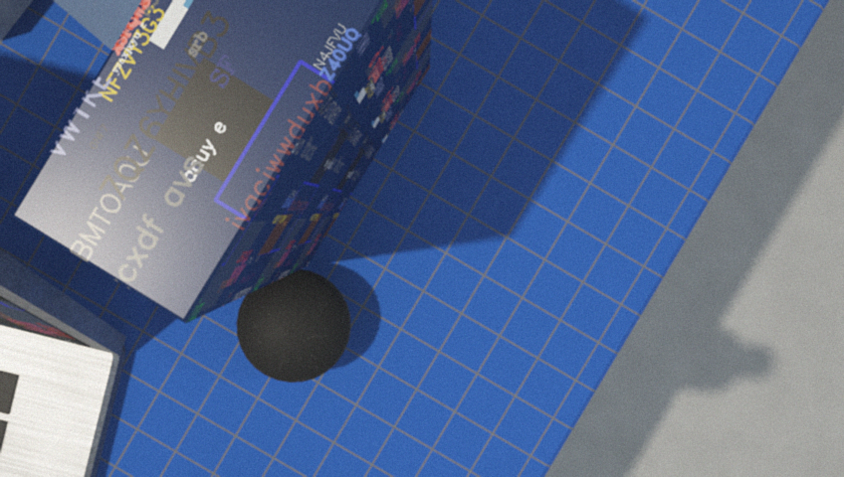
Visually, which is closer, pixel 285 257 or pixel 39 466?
pixel 285 257

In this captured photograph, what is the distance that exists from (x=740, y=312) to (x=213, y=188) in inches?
47.92

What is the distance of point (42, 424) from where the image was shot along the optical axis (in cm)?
36.7

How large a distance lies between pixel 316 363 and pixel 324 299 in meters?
0.023

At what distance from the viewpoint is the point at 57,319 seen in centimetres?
29.1

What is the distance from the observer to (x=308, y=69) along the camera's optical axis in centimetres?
18.2

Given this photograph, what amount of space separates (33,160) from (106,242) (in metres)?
0.217

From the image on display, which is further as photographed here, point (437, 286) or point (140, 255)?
point (437, 286)

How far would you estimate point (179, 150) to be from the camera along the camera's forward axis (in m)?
0.183

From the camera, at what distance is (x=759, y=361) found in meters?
1.296

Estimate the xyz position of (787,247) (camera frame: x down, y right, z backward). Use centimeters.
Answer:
(1.3, 50.6, -129.2)

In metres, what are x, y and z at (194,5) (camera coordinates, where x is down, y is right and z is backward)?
(-0.045, -0.044, -0.182)

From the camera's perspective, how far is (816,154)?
128.8cm

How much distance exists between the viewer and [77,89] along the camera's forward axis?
1.231 ft

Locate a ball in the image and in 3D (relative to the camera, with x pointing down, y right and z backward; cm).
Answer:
[294, 327], at (3.2, -4.6, -33.5)

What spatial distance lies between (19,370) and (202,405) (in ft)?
0.236

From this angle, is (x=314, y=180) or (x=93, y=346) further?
(x=93, y=346)

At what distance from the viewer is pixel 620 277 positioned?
0.377 m
